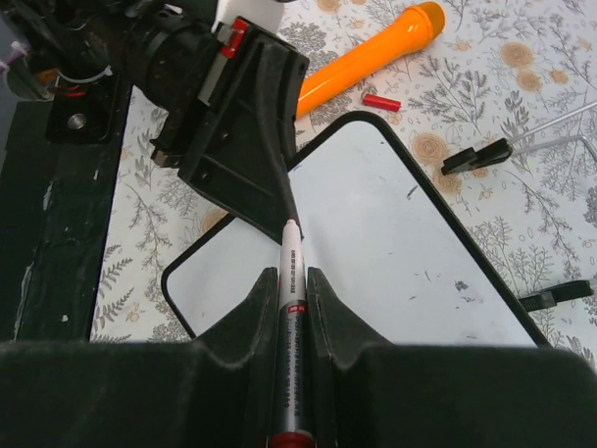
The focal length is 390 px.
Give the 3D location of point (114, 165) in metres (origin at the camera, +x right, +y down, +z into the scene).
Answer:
(-0.198, -0.063, 0.412)

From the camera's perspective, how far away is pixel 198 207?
393 millimetres

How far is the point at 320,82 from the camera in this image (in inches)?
16.33

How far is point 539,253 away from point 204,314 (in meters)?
0.326

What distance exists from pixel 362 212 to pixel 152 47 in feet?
0.522

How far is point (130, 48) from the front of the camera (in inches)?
9.36

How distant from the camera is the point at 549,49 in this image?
1.548ft

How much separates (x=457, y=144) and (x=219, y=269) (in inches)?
11.82

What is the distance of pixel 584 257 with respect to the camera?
14.89 inches

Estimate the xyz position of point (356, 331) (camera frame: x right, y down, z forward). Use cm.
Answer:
(1.3, 2.4, 8.4)

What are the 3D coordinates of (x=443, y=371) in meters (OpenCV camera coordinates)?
(0.012, 0.012, 0.032)

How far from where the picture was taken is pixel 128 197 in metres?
0.396

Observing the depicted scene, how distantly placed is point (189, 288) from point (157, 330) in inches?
3.77

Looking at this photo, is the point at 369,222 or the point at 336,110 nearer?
the point at 369,222

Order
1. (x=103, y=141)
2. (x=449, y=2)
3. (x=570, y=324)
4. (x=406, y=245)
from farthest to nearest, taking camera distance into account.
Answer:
(x=449, y=2)
(x=103, y=141)
(x=570, y=324)
(x=406, y=245)

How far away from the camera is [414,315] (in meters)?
0.221

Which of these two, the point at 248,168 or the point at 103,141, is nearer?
the point at 248,168

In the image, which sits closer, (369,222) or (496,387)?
(496,387)

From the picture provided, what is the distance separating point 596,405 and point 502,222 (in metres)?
0.404

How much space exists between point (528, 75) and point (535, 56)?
1.33 inches

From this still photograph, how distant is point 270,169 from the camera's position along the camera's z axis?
0.230 meters

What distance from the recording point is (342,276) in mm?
236

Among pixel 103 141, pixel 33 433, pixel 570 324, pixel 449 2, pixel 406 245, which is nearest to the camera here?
pixel 33 433
